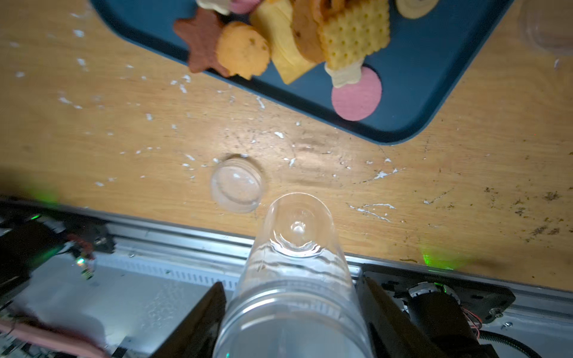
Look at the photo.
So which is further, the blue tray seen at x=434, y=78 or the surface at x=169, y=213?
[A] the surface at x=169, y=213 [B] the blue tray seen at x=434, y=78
A
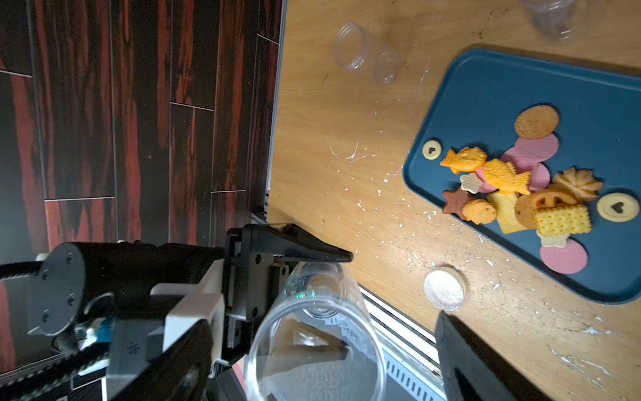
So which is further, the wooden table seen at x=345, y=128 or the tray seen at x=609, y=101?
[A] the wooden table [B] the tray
A
